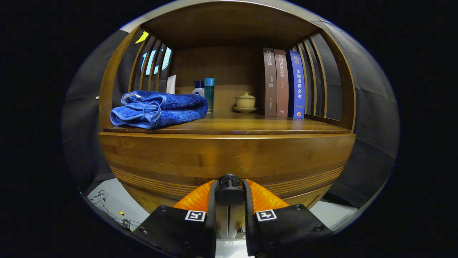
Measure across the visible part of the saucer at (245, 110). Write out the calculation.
Real size ≈ 6.6 cm
Opposite edges: (235, 109), (254, 110)
Apparent size = √((254 − 235)² + (110 − 109)²) = 19 px
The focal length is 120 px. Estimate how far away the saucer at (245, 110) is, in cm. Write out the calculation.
Distance = focal length × real size / apparent size = 120 × 6.6 / 19 = 41.7 cm
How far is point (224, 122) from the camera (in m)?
0.199
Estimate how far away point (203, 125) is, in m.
0.168
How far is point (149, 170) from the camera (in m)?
0.131
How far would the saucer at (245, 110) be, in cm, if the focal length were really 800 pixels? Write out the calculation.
Distance = focal length × real size / apparent size = 800 × 6.6 / 19 = 277.9 cm
